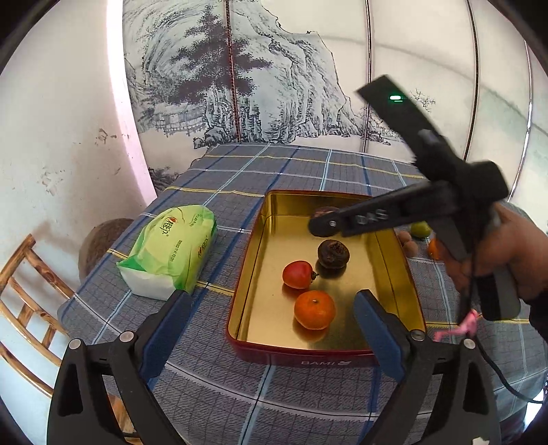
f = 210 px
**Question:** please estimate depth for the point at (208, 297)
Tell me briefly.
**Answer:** Close to 232 mm.

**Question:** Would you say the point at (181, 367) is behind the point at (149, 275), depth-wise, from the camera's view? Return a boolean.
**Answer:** False

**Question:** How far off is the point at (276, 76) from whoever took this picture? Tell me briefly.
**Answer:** Estimated at 590 mm.

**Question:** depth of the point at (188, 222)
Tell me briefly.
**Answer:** Approximately 257 mm.

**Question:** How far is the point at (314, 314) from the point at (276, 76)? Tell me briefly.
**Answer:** The distance is about 744 mm.

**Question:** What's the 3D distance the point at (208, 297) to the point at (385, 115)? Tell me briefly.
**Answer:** About 246 mm.

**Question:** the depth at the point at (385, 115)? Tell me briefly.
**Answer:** That's 105 mm.

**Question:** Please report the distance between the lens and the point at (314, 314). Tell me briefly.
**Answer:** Roughly 179 mm from the viewpoint.

